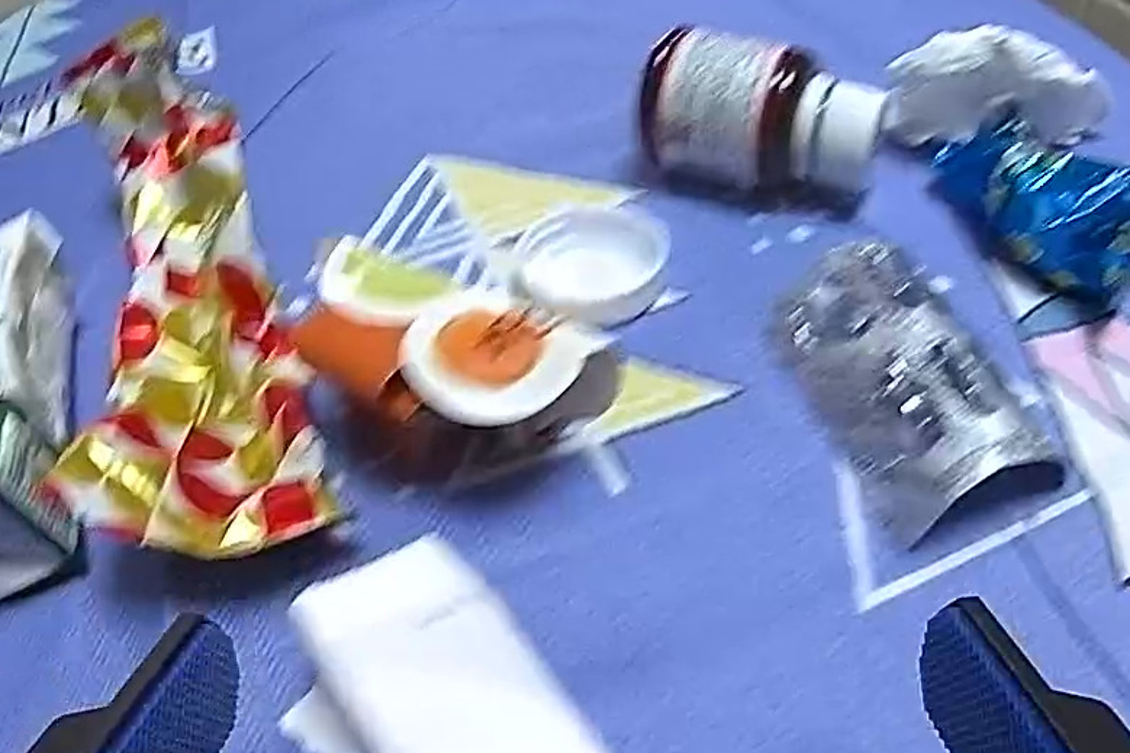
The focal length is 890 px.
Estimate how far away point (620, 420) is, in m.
0.211
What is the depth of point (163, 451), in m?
0.188
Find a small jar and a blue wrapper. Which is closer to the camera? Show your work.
Small jar: at (736, 109), depth ~ 23.9 cm
Blue wrapper: at (1058, 214), depth ~ 21.3 cm
Depths: 21.3 < 23.9
Closer: blue wrapper
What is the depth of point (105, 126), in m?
0.264
